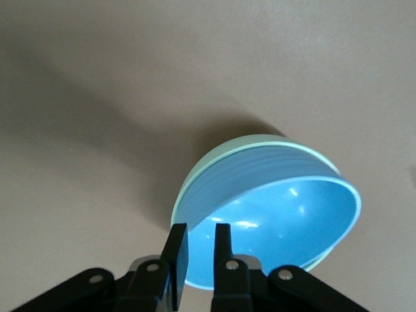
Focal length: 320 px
Question: Side of the green bowl at (231,146) with respect to the end effector: left or right?
Answer: Right

Question: The green bowl at (231,146): how far in front of the fingers, along the direction the hand points? A rough figure will do.
Answer: Around 5 cm

Question: From the end effector's own viewpoint, up or down to point at the green bowl at (231,146)?
Answer: Up

